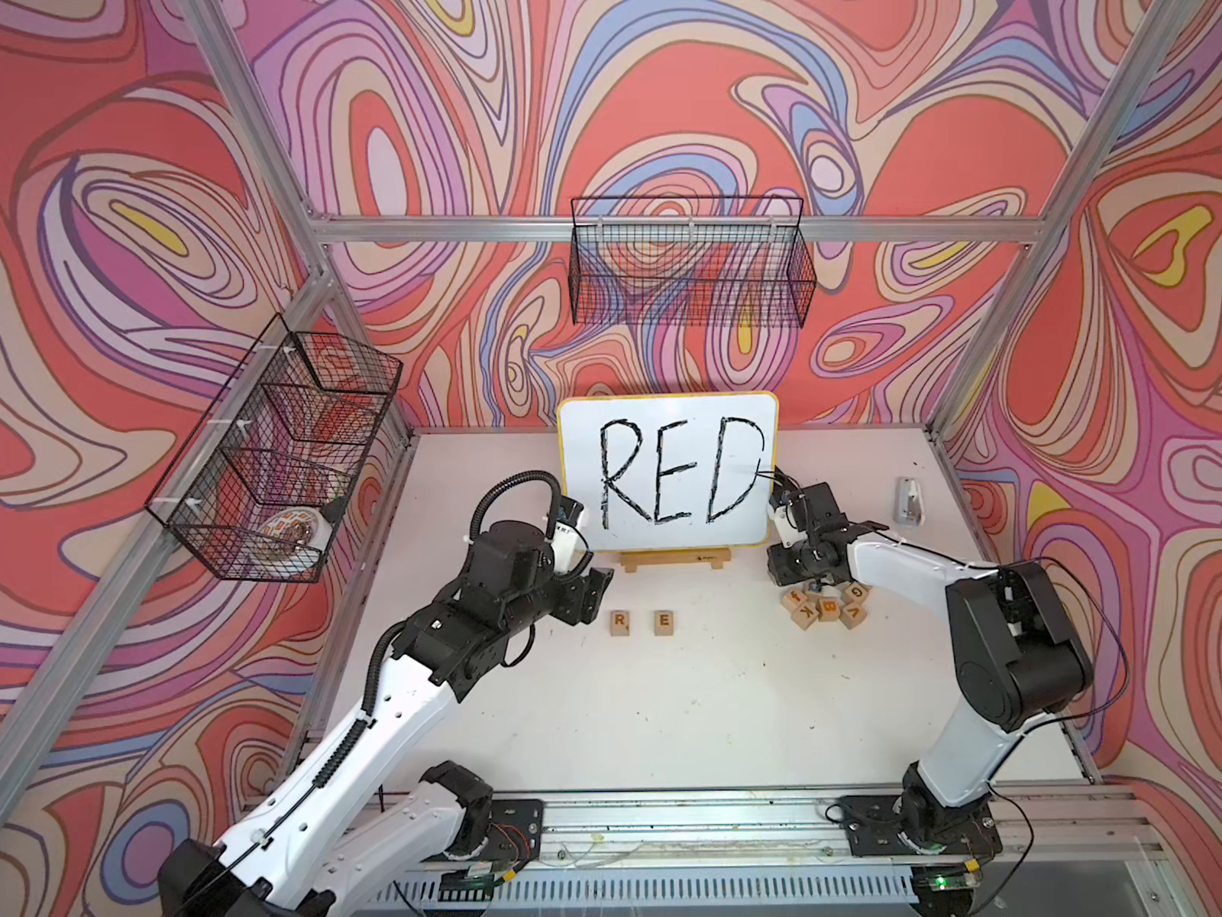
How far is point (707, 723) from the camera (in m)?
0.842
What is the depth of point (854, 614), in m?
0.921
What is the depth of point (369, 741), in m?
0.448
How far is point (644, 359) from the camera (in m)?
1.141
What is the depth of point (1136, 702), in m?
0.769
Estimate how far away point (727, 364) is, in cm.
114.6
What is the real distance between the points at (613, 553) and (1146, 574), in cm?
75.2
